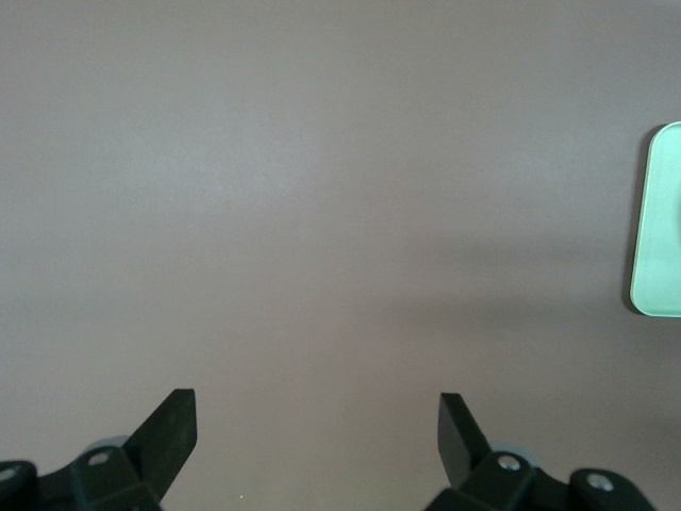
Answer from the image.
What's the distance between the tray located at (660, 224) and pixel (441, 313) in centimetres? 32.5 centimeters
So how far away from us is the tray located at (660, 224) in this picture in centimetres? 56.6 centimeters
How far apart are pixel (530, 194) and pixel (604, 79) in real space, point to point in centimetres? 17.7 centimeters
Could you check if pixel (441, 313) is closer to the camera than 120 centimeters? (yes/no) yes
Work out how far pixel (509, 164) is from the camera's viewpoint. (in centimetres) 56.6 centimeters
How far away does pixel (529, 480) sit from the point where this was shot in centimetres? 9.8 centimeters
